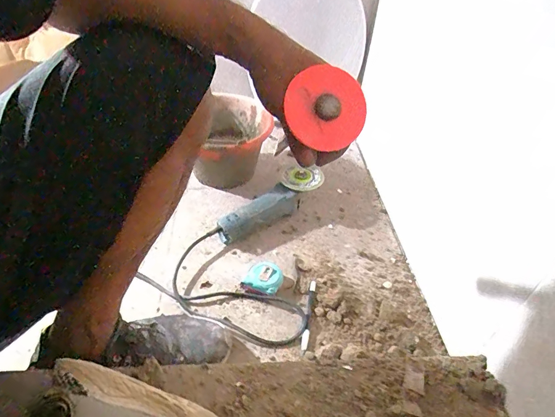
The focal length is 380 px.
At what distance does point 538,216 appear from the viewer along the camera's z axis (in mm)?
810

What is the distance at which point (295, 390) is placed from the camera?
50.7 cm

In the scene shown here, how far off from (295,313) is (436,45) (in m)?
0.534

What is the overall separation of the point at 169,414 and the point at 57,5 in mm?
421

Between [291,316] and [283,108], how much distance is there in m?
0.445

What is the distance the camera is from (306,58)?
1.140ft

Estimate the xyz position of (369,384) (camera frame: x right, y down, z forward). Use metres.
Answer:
(0.126, 0.242, 0.521)

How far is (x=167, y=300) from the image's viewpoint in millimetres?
694

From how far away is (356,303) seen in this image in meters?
0.710

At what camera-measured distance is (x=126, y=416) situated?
0.391 metres

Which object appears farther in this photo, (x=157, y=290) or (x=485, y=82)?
(x=157, y=290)

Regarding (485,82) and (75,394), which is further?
(485,82)

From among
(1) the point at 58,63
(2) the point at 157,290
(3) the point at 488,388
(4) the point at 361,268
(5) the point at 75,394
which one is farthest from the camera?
(4) the point at 361,268

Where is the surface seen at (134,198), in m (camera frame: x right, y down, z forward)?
(-0.163, -0.011, 0.430)

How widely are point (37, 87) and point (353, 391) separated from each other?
0.513m

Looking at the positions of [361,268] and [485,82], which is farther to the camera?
[361,268]

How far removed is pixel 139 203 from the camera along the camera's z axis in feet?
1.422

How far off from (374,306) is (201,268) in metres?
0.343

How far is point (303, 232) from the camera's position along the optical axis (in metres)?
0.853

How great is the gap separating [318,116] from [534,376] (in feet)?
1.453

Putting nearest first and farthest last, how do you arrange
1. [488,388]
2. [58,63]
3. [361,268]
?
1. [58,63]
2. [488,388]
3. [361,268]

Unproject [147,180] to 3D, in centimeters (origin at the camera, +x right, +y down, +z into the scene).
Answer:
(-14.6, -3.1, 42.4)

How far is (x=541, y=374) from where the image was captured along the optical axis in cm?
48.0
